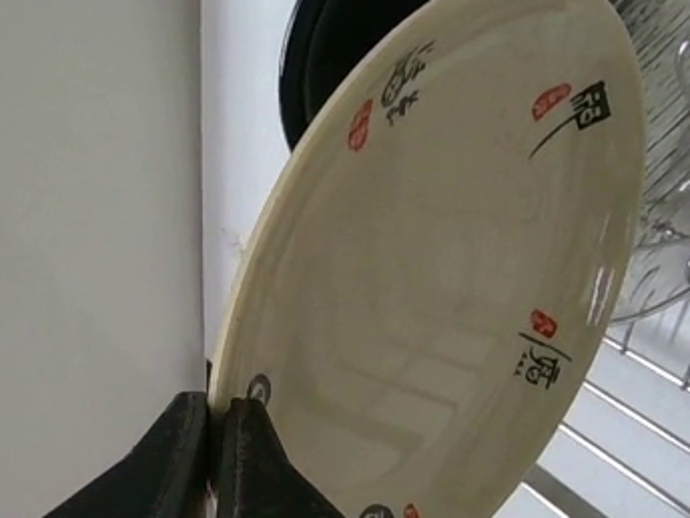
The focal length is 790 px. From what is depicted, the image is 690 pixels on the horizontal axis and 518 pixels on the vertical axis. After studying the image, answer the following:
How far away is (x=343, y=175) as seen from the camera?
0.147 meters

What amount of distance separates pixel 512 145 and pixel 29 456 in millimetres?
642

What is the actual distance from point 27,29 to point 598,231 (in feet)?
1.522

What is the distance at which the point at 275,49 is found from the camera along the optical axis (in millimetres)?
559

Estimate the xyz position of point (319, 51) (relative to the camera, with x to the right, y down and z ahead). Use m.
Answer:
(-0.010, -0.077, 0.303)

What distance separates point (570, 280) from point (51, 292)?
524mm

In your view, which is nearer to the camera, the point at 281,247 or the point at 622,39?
the point at 281,247

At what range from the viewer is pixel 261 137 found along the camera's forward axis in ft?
1.975

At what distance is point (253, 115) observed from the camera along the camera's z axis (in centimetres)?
60.1

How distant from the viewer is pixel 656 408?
39.9cm

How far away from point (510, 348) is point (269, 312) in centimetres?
8.9

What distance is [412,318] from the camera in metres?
0.184

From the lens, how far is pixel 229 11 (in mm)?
589

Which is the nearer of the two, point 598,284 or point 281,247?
point 281,247

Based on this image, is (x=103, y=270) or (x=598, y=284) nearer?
(x=598, y=284)

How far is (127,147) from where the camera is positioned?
63.7 centimetres

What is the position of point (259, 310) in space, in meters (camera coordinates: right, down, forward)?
(-0.015, 0.009, 0.141)

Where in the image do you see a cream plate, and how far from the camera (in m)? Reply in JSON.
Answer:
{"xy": [444, 257], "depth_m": 0.183}
